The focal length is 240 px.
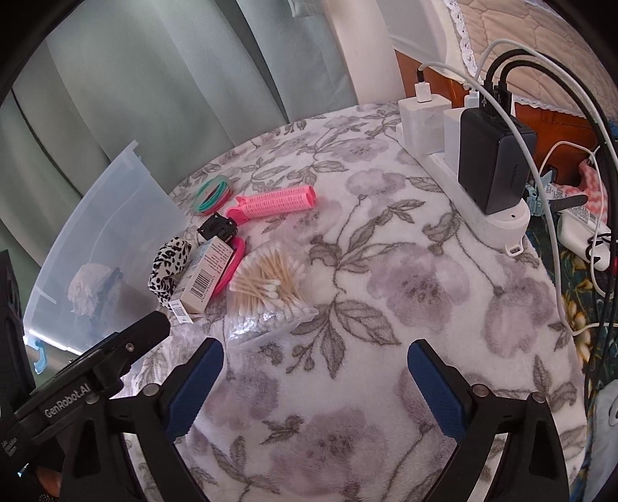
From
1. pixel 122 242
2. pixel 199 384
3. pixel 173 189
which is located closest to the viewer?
pixel 199 384

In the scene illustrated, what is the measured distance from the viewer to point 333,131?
0.319m

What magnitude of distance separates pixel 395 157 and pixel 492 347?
214mm

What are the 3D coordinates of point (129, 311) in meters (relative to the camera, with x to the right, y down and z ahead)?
(-0.218, 0.047, 0.216)

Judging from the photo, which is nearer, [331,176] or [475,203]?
[475,203]

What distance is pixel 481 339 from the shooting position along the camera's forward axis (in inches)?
4.53

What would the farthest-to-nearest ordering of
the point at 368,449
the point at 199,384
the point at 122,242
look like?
the point at 122,242 → the point at 368,449 → the point at 199,384

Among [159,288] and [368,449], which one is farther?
[159,288]

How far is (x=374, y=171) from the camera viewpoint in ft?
0.756

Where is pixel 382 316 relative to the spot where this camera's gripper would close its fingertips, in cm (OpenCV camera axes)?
(4.4, -0.7, 2.1)

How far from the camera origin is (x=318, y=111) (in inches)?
14.03

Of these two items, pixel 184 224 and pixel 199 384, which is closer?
pixel 199 384

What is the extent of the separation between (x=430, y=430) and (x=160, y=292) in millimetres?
250

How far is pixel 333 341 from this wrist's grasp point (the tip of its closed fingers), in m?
0.029

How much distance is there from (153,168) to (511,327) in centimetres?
59.8

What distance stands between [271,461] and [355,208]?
216 mm

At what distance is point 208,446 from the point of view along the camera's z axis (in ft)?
0.446

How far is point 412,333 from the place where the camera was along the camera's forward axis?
136 mm

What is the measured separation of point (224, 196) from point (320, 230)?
177 mm

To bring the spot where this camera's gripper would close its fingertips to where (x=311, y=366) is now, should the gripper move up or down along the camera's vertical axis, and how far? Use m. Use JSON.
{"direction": "down", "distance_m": 0.026}

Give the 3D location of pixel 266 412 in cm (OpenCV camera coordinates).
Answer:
(-3.3, 9.7, 14.1)

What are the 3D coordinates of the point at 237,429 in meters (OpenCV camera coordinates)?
(-0.056, 0.115, 0.138)

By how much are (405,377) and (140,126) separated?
0.532 meters

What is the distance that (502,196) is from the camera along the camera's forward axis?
114 millimetres

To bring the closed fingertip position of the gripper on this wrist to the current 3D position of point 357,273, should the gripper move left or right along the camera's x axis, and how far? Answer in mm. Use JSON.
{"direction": "right", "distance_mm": 32}

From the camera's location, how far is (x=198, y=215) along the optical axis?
33.2 cm

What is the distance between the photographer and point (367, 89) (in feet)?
1.058
